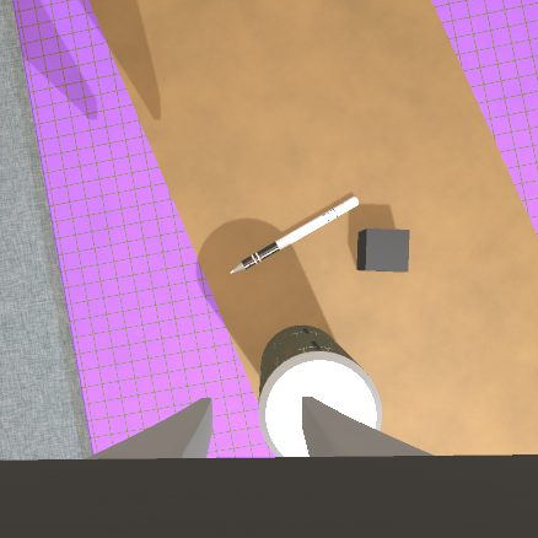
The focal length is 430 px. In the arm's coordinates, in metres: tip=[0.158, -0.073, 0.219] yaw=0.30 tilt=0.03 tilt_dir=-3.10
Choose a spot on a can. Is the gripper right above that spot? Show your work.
Can: at (310, 376)
Spot straight below the gripper: (262, 331)
Gap right in the picture ≈ 0.026 m
Gap up in the picture ≈ -0.008 m
Picture right, in the arm's axes = (cos(yaw), sin(yaw)) = (cos(0.30), sin(0.30)) = (0.955, 0.296)
Picture up, in the arm's axes = (-sin(yaw), cos(yaw)) = (-0.296, 0.955)
Move = gap right × picture right + gap up × picture up = 0.026 × (0.955, 0.296) + (-0.008) × (-0.296, 0.955) = (0.027, 0.000) m
Target = tip + move = (0.158, -0.073) + (0.027, 0.000) = (0.185, -0.073) m
Length of the move = √(0.027² + 0.000²) = 0.027 m
Lined up (within 0.02 m)? 0.027 ≥ 0.02, so no
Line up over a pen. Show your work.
Pen: at (297, 233)
Spot straight below the gripper: (262, 331)
Gap right in the picture ≈ 0.029 m
Gap up in the picture ≈ 0.078 m
Picture right, in the arm's axes = (cos(yaw), sin(yaw)) = (cos(0.30), sin(0.30)) = (0.955, 0.296)
Picture up, in the arm's axes = (-sin(yaw), cos(yaw)) = (-0.296, 0.955)
Move = gap right × picture right + gap up × picture up = 0.029 × (0.955, 0.296) + 0.078 × (-0.296, 0.955) = (0.005, 0.083) m
Target = tip + move = (0.158, -0.073) + (0.005, 0.083) = (0.163, 0.010) m
Length of the move = √(0.005² + 0.083²) = 0.083 m
Already lined up (within 0.02 m)? 0.083 ≥ 0.02, so no
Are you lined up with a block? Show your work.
Block: at (383, 249)
Spot straight below the gripper: (262, 331)
Gap right in the picture ≈ 0.090 m
Gap up in the picture ≈ 0.063 m
Picture right, in the arm's axes = (cos(yaw), sin(yaw)) = (cos(0.30), sin(0.30)) = (0.955, 0.296)
Picture up, in the arm's axes = (-sin(yaw), cos(yaw)) = (-0.296, 0.955)
Move = gap right × picture right + gap up × picture up = 0.090 × (0.955, 0.296) + 0.063 × (-0.296, 0.955) = (0.067, 0.087) m
Target = tip + move = (0.158, -0.073) + (0.067, 0.087) = (0.225, 0.014) m
Length of the move = √(0.067² + 0.087²) = 0.110 m
Lined up (within 0.02 m)? 0.110 ≥ 0.02, so no
